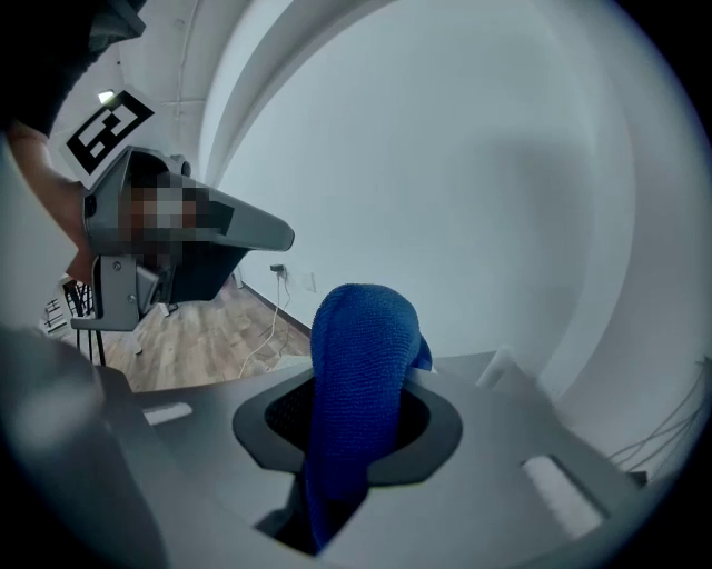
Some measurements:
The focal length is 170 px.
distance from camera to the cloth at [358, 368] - 74 mm
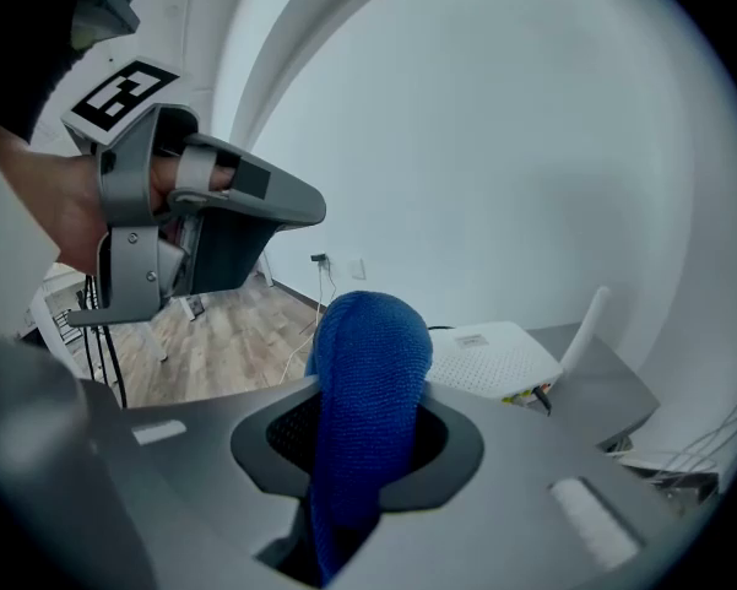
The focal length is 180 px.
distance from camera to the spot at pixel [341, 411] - 72 mm
